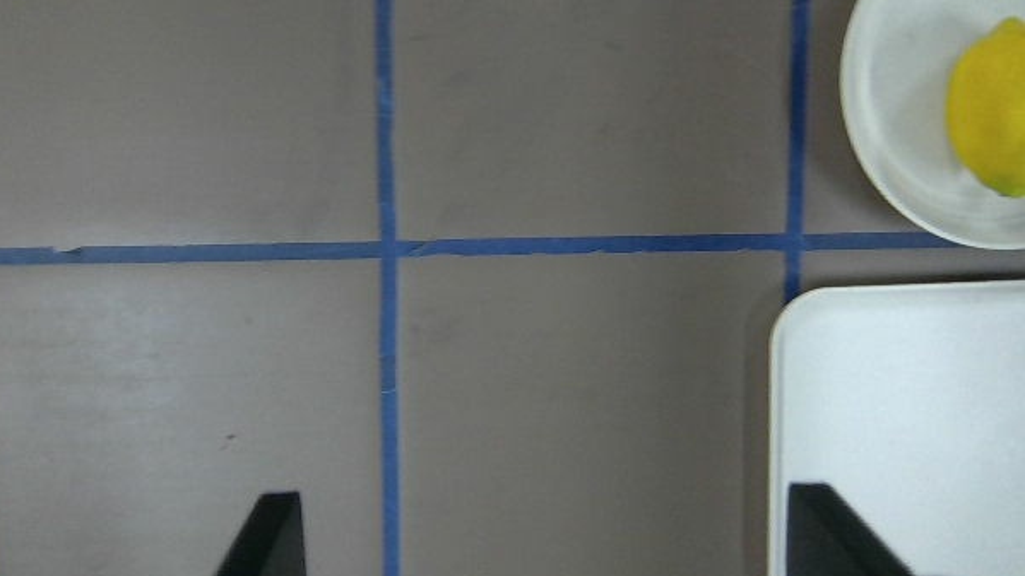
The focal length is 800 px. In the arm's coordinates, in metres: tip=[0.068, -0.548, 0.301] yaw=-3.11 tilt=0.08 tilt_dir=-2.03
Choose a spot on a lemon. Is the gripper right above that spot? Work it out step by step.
Lemon: at (984, 108)
Where the gripper would land: (486, 303)
Error right in the image ~ 0.259 m
Error up in the image ~ 0.103 m
Image right, in the arm's axes = (cos(yaw), sin(yaw)) = (cos(-3.11), sin(-3.11)) = (-1.000, -0.032)
Image up, in the arm's axes = (-sin(yaw), cos(yaw)) = (0.032, -1.000)
Move = error right * image right + error up * image up = 0.259 * (-1.000, -0.032) + 0.103 * (0.032, -1.000) = (-0.256, -0.111) m
Goal = tip + move = (0.068, -0.548) + (-0.256, -0.111) = (-0.188, -0.659) m
Length of the move = sqrt((-0.256)**2 + (-0.111)**2) = 0.279 m
Lined up (within 0.02 m)? 0.279 >= 0.02, so no
